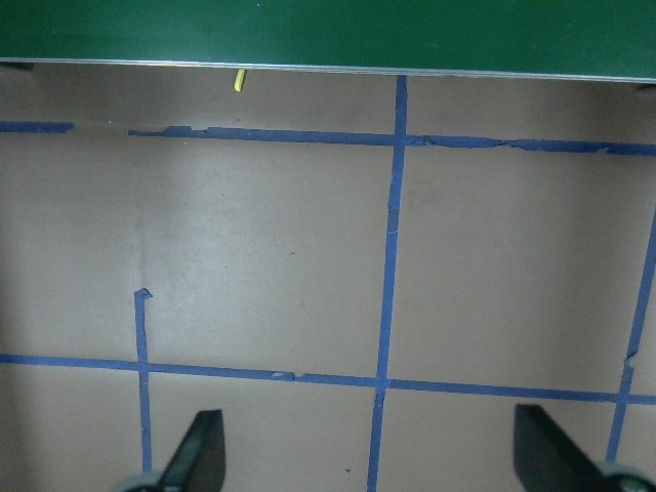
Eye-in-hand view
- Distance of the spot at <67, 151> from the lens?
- 0.451 m.
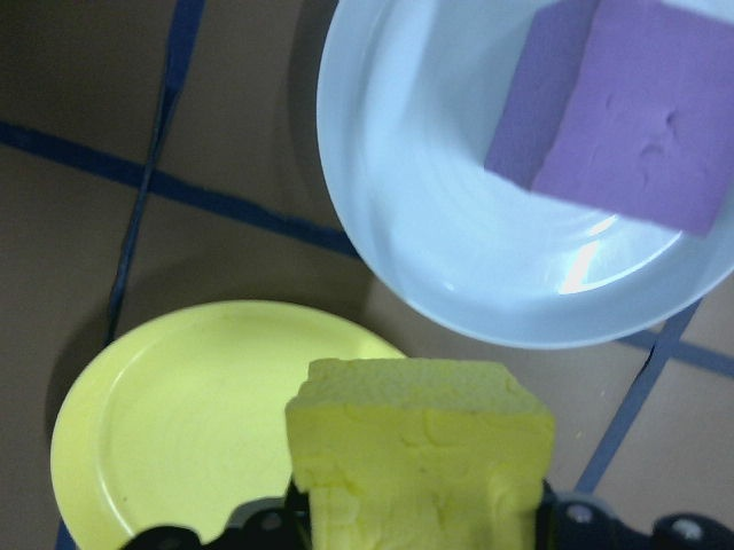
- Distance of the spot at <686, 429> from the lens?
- 0.266 m.
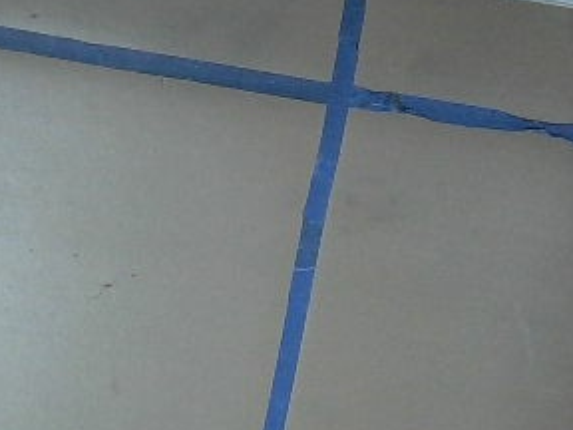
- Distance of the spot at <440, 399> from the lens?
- 0.462 m.
